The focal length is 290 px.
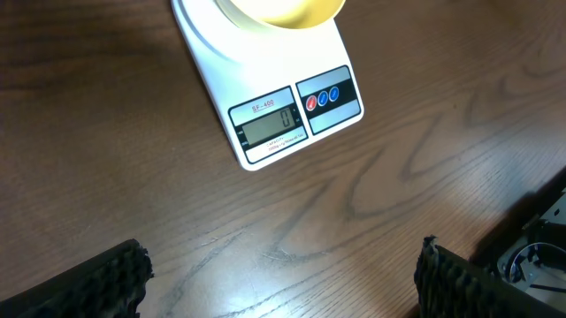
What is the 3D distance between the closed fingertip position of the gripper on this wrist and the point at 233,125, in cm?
17.9

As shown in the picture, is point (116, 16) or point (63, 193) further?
point (116, 16)

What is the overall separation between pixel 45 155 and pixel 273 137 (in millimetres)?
183

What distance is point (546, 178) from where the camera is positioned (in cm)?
47.6

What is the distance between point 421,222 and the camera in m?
0.364

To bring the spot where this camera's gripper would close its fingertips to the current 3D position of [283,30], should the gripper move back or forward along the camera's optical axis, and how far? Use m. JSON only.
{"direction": "forward", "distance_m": 0.115}

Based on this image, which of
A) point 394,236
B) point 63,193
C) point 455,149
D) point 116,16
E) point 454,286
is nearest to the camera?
point 454,286

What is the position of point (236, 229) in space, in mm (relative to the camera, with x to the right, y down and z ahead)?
(-47, 67, 273)

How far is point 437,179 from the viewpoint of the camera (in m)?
0.379

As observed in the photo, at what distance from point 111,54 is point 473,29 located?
0.474 meters

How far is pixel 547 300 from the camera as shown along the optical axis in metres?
0.453

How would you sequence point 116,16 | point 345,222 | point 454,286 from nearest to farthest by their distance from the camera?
point 454,286
point 116,16
point 345,222

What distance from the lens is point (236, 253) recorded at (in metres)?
0.272

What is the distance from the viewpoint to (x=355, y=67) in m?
0.335

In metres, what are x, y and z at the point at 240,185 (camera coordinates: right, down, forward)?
(-0.044, 0.026, 0.277)

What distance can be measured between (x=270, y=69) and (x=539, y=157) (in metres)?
0.486

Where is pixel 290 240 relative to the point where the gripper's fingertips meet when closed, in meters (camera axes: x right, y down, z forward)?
(0.006, 0.050, 0.199)

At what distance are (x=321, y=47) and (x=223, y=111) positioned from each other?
0.404 ft

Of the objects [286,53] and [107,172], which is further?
[286,53]

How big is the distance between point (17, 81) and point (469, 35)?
0.528 metres

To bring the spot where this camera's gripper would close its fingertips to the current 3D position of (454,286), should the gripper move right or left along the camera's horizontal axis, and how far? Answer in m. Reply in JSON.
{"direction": "right", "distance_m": 0.048}

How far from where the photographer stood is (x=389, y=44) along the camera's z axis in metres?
0.358

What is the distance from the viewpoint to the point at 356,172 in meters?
0.329

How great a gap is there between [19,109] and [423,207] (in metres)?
0.418

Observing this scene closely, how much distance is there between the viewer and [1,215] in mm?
208

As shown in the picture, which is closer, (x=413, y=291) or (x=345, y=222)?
(x=345, y=222)

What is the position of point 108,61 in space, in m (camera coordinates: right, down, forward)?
(-0.149, -0.082, 0.239)
